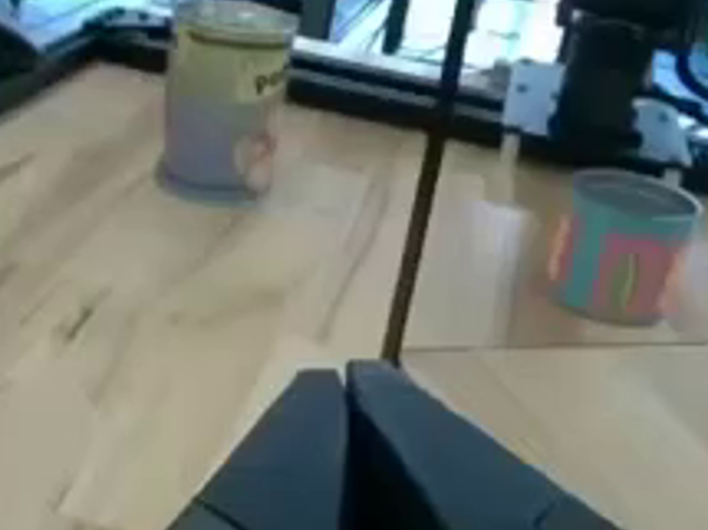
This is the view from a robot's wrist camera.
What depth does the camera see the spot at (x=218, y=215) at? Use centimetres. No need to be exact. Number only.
58
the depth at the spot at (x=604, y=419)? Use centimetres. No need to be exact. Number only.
46
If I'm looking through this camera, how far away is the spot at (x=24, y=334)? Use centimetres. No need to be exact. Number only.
44
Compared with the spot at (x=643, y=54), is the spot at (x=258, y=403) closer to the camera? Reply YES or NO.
YES
